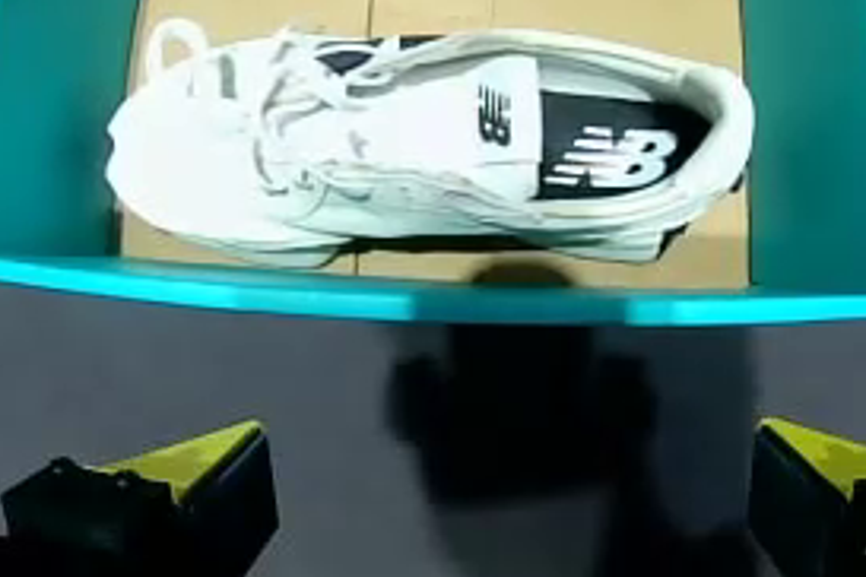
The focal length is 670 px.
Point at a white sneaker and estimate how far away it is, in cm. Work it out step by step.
Position in the image: (290, 147)
Endpoints: (427, 235), (433, 38)
Size in pixels = sqrt((433 - 427)^2 + (235 - 38)^2) = 197 px
Physical size ≈ 7.5 cm
Distance from the camera = focal length * physical size / size in pixels = 670 * 7.5 / 197 = 25.5 cm
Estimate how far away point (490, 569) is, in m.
0.330
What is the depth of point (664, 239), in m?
0.301
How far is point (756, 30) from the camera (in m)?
0.349
